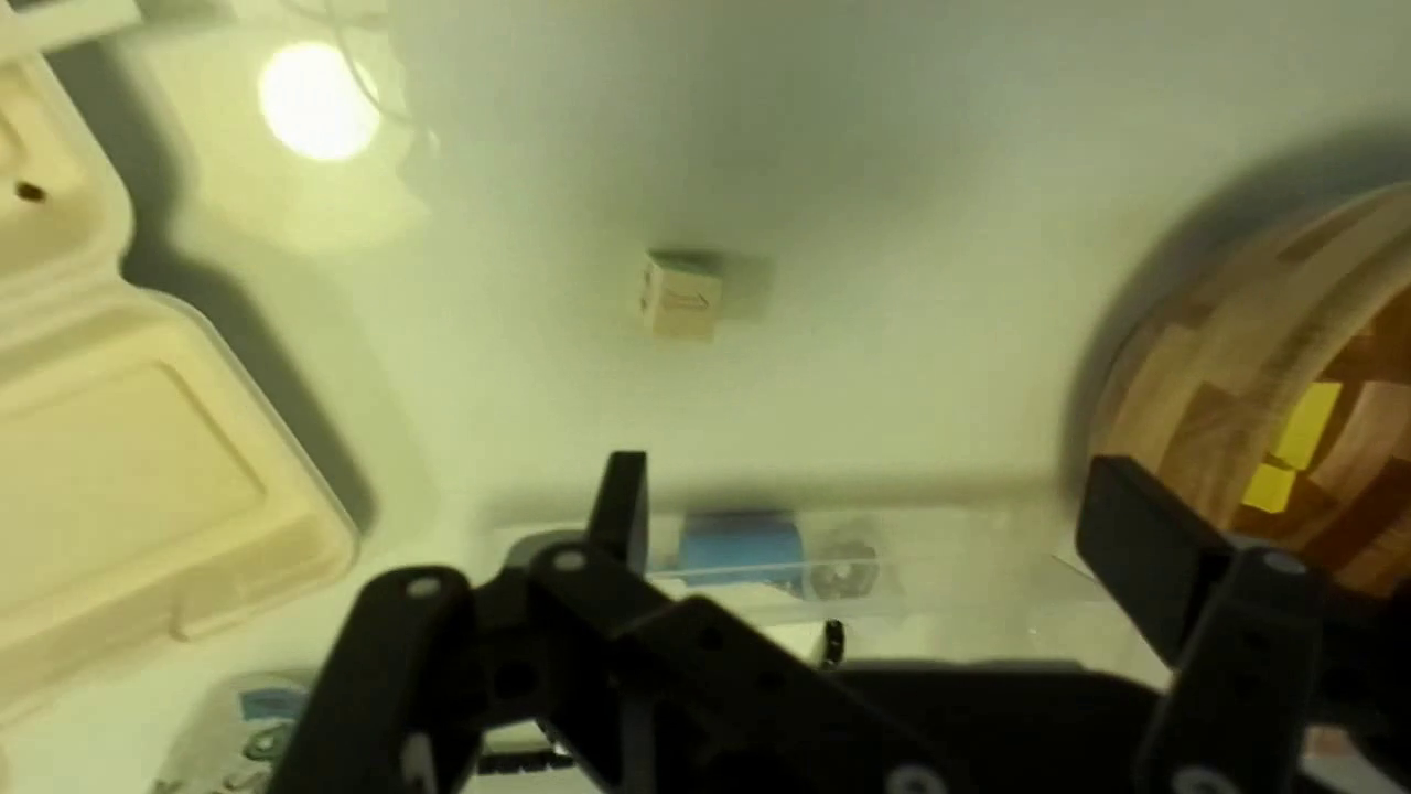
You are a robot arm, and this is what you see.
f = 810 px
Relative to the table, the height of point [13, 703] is 1.2 inches.
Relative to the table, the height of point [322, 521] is 1.0 inches.
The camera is 14.0 inches above the table.
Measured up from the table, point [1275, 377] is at 5.2 inches.
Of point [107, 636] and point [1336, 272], point [107, 636] is lower.
